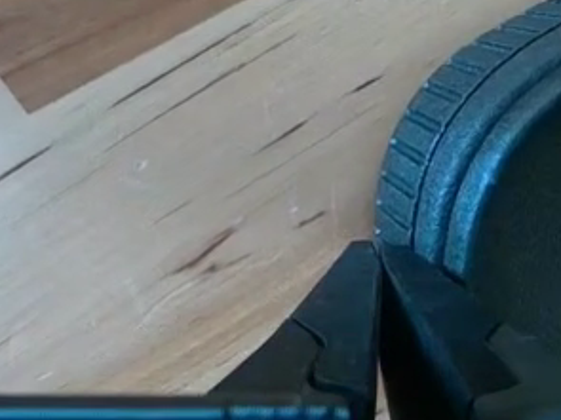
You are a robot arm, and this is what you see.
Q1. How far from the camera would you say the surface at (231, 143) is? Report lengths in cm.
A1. 10.6 cm.

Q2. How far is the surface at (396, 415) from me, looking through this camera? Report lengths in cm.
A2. 9.1 cm.

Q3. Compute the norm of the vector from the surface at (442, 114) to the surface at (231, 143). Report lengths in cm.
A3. 3.8 cm.

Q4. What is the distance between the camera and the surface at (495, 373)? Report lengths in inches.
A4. 2.4 in.

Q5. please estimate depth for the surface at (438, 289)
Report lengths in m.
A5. 0.083 m.

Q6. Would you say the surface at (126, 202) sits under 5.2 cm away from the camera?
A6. No.

